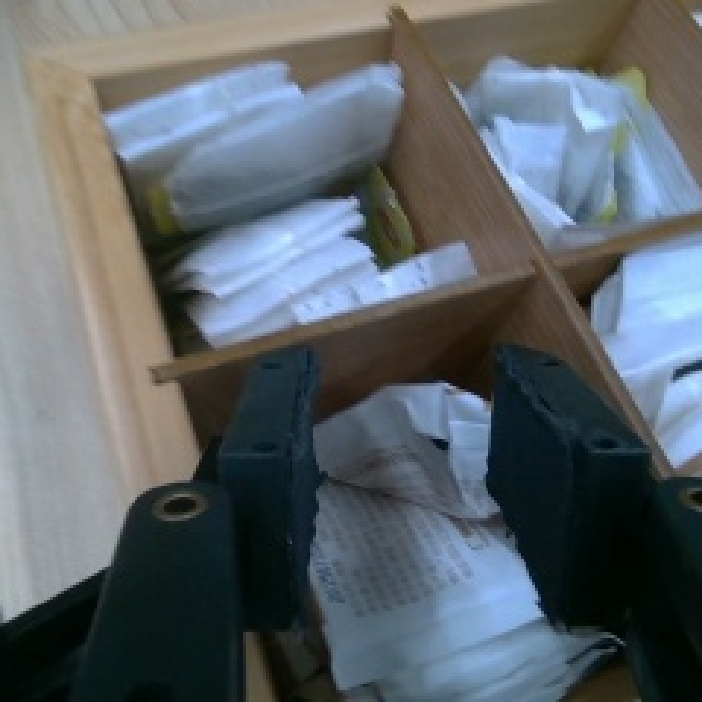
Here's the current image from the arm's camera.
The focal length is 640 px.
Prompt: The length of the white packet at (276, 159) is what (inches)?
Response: 2.2 in.

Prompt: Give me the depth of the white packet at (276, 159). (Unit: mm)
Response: 140 mm.

